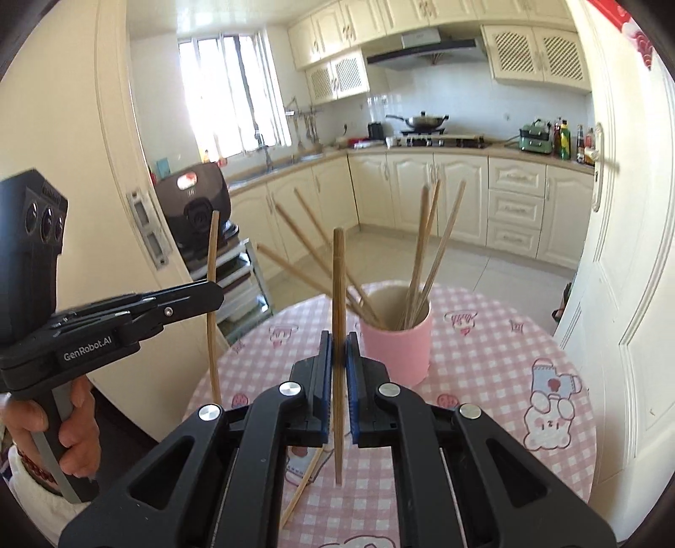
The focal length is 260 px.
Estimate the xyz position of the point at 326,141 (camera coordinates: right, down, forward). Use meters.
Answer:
(-0.106, -1.444, 2.563)

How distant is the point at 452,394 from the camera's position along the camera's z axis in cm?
26.9

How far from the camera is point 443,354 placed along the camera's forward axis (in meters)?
0.33

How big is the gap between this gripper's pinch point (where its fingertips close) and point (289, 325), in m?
0.33

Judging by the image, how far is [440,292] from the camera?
43.6 cm

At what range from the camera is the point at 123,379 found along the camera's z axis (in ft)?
1.12

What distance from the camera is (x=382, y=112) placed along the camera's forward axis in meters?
2.15

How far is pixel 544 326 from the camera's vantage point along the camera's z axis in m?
1.04

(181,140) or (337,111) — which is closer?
(181,140)

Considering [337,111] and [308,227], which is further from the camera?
[337,111]

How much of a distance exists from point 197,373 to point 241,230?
1.26 metres

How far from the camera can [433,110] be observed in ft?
5.98

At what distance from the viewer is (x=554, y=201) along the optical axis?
1143 millimetres

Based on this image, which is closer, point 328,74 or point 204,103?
point 204,103

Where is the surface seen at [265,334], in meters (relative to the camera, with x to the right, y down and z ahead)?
(-0.124, 0.105, 0.434)

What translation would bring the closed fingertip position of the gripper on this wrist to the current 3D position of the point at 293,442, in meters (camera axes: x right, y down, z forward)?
(-0.014, 0.015, -0.063)

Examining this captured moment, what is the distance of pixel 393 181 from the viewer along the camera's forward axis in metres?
1.96

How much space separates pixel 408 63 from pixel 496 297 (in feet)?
6.19

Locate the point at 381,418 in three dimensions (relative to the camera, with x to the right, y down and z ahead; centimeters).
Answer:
(1.4, 4.4, 6.9)

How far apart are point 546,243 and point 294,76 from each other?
2681mm

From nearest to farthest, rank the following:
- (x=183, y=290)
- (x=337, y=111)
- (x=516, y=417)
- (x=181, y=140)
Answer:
(x=183, y=290) → (x=516, y=417) → (x=181, y=140) → (x=337, y=111)

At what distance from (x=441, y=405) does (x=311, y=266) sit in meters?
1.84

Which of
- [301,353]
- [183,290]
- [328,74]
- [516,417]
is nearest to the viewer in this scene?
[183,290]

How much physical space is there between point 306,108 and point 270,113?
1.282 feet

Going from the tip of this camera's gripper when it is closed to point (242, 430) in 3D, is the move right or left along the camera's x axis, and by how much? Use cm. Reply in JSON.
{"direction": "left", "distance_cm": 2.9}

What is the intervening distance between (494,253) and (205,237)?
5.968 ft

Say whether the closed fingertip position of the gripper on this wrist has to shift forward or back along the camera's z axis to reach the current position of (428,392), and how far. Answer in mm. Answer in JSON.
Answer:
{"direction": "forward", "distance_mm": 153}
